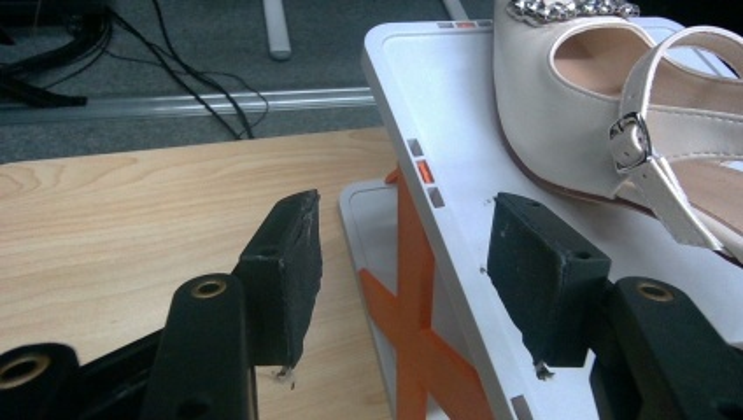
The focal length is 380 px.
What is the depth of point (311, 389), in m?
0.27
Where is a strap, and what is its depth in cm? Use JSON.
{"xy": [640, 161], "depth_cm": 11.3}
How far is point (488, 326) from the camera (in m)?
0.13
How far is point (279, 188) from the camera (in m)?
0.35
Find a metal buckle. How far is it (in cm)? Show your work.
Pixel: (629, 121)
Opposite edges: (624, 117), (636, 167)
Size in pixels = √((636 - 624)² + (167 - 117)²) = 51 px
True size ≈ 1.6 cm
Depth = focal length × true size / size in pixels = 380 × 1.6 / 51 = 11.9 cm
